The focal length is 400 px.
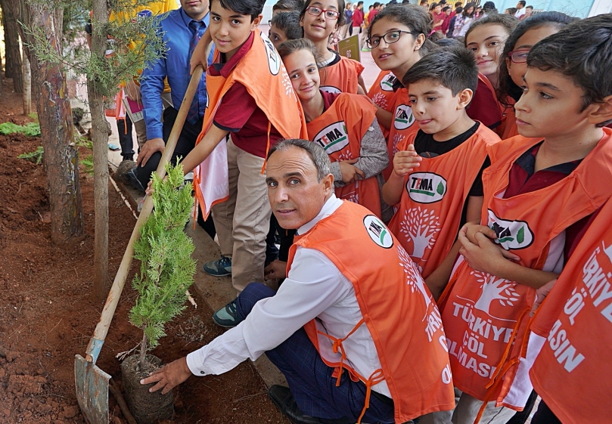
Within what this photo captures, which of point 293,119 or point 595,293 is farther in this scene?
point 293,119

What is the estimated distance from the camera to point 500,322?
171 centimetres

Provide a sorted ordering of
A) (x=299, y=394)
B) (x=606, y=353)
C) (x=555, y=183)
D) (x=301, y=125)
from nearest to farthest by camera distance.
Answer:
(x=606, y=353) < (x=555, y=183) < (x=299, y=394) < (x=301, y=125)

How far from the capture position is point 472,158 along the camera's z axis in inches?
78.6

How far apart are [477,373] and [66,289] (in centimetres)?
266

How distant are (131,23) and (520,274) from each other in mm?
2269

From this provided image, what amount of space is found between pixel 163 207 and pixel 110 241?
5.61ft

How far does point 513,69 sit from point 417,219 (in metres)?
0.96

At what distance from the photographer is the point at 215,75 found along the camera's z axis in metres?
2.39

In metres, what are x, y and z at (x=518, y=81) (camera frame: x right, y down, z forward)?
(1.16, -0.71, 2.20)

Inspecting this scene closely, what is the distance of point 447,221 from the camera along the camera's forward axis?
6.85ft

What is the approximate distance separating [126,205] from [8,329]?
1872 millimetres

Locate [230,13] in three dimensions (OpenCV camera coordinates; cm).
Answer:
(-41, -108, 219)

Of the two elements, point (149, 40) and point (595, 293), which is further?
point (149, 40)

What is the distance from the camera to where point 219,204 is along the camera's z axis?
125 inches

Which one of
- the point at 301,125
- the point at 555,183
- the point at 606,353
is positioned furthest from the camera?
the point at 301,125

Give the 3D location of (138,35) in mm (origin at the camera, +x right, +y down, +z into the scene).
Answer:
(-916, -965, 2207)

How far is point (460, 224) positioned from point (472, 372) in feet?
2.33

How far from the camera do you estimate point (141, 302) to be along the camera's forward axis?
2.06 meters

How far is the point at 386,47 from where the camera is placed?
2.59 meters

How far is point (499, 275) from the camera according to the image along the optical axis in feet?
5.43

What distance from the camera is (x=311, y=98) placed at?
107 inches

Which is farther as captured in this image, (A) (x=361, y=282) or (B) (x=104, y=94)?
(B) (x=104, y=94)
